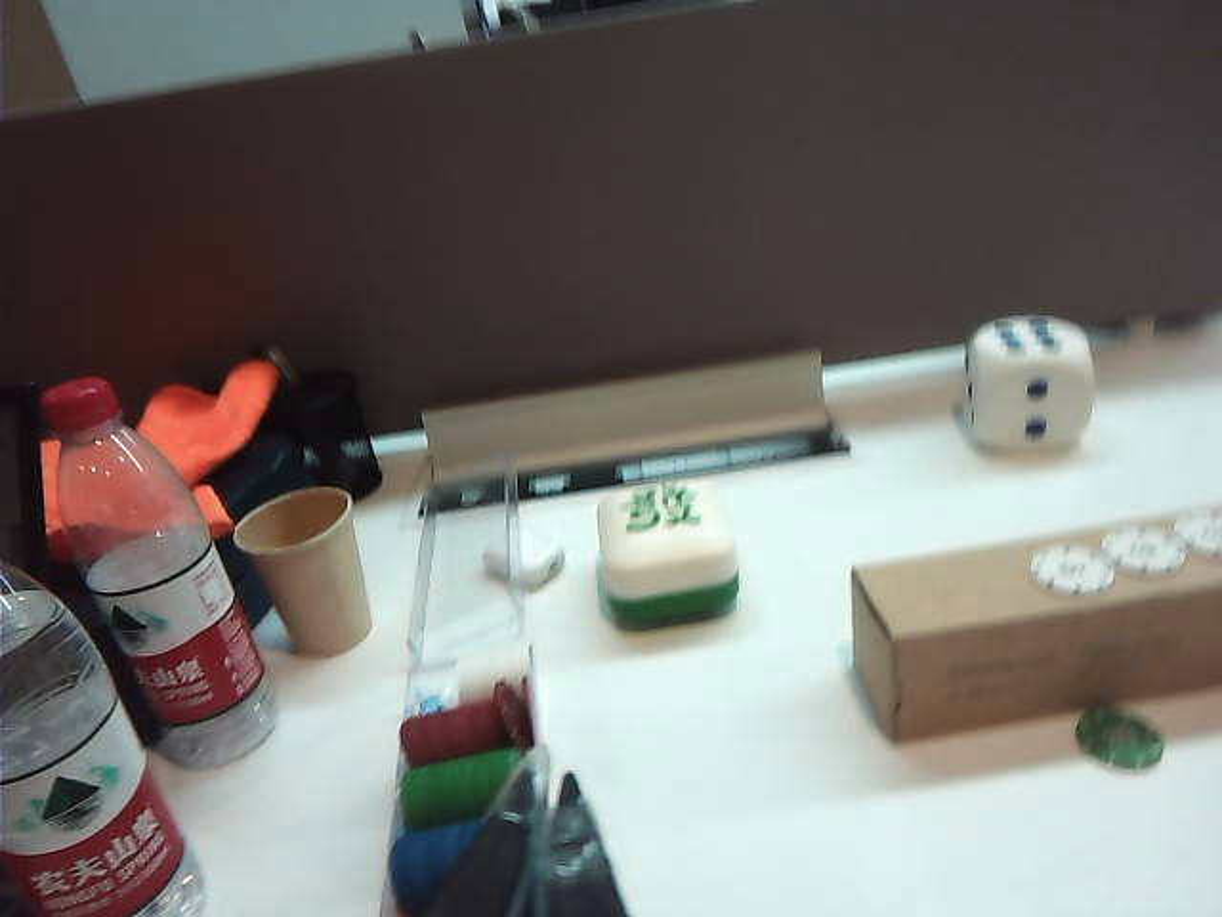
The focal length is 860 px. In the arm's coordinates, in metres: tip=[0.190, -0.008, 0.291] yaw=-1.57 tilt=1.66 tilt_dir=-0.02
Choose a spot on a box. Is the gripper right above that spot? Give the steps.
Box: pixel (965, 644)
Where the gripper would land: below the image
Gap right in the image: about 0.138 m
Gap up in the image: about 0.284 m
Image right, in the arm's axes = (cos(yaw), sin(yaw)) = (cos(-1.57), sin(-1.57)) = (0.001, -1.000)
Image up, in the arm's axes = (-sin(yaw), cos(yaw)) = (1.000, 0.001)
Move = gap right * image right + gap up * image up = 0.138 * (0.001, -1.000) + 0.284 * (1.000, 0.001) = (0.284, -0.138) m
Target = tip + move = (0.190, -0.008) + (0.284, -0.138) = (0.474, -0.146) m
Distance to move = sqrt(0.284^2 + (-0.138)^2) = 0.316 m
Lined up (within 0.02 m)? 0.316 >= 0.02, so no
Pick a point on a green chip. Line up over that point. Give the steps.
Green chip: pixel (1117, 736)
Where the gripper would land: below the image
Gap right in the image: about 0.207 m
Gap up in the image: about 0.272 m
Image right, in the arm's axes = (cos(yaw), sin(yaw)) = (cos(-1.57), sin(-1.57)) = (0.001, -1.000)
Image up, in the arm's axes = (-sin(yaw), cos(yaw)) = (1.000, 0.001)
Move = gap right * image right + gap up * image up = 0.207 * (0.001, -1.000) + 0.272 * (1.000, 0.001) = (0.272, -0.207) m
Target = tip + move = (0.190, -0.008) + (0.272, -0.207) = (0.462, -0.215) m
Distance to move = sqrt(0.272^2 + (-0.207)^2) = 0.342 m
Lined up to begin with (within 0.02 m)? 0.342 >= 0.02, so no
